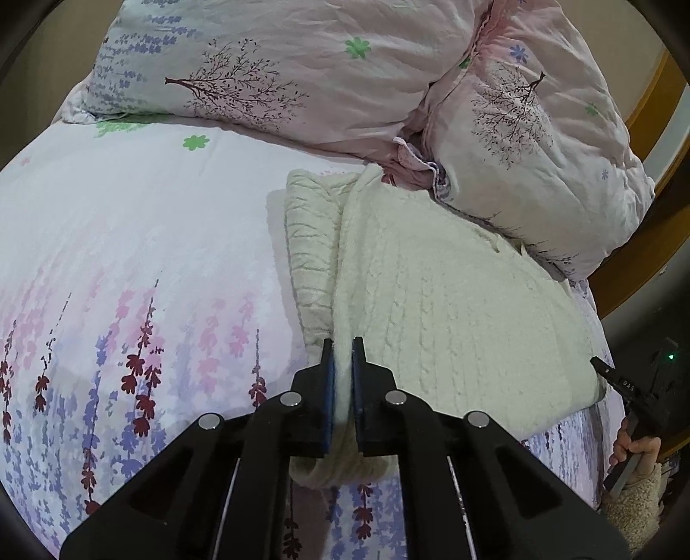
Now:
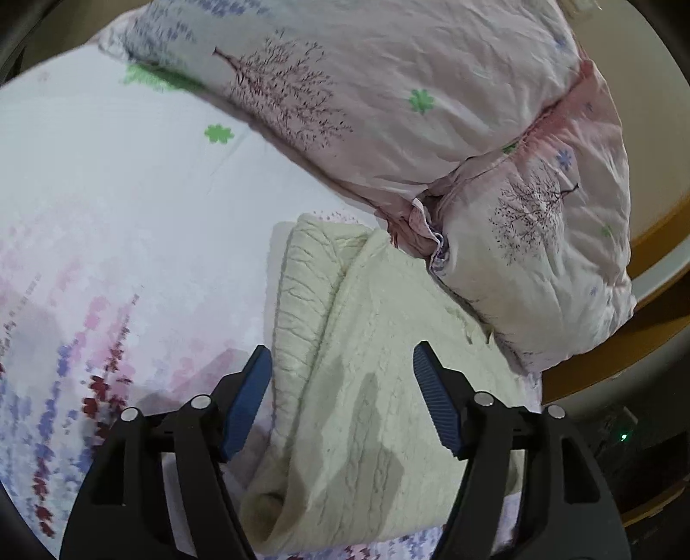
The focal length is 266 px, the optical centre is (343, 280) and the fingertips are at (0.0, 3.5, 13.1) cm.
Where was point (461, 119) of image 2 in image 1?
[402, 50]
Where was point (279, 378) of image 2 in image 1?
[304, 316]
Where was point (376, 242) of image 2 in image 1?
[367, 177]
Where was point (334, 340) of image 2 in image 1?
[349, 262]
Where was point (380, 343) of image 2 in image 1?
[396, 252]
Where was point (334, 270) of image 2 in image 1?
[332, 209]
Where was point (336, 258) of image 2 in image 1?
[331, 198]
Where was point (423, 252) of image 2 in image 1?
[424, 186]
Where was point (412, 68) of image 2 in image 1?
[337, 24]
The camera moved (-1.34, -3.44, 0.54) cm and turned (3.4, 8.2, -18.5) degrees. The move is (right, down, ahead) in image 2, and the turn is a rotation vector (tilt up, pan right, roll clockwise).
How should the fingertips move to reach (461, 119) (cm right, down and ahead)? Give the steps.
Same point in image 1: (402, 50)
Lens distortion: too large to triangulate
Depth by eye ≈ 19.3 cm
Right of the camera ≈ 10.7 cm
Down from the camera ≈ -14.7 cm
Offset = (right, down, depth) − fingertips = (10.7, -14.7, 19.3) − (0.0, 3.5, 13.1) = (10.7, -18.2, 6.2) cm
If I closed now, would that point be between the fingertips? no
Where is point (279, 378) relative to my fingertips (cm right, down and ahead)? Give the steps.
Same point in image 1: (304, 316)
Lens distortion: too large to triangulate
Depth by eye ≈ 12.0 cm
Right of the camera ≈ -3.1 cm
Down from the camera ≈ 4.8 cm
Offset = (right, down, depth) − fingertips = (-3.1, 4.8, 12.0) − (0.0, 3.5, 13.1) = (-3.1, 1.3, -1.1) cm
If I closed now, would that point be between the fingertips? maybe
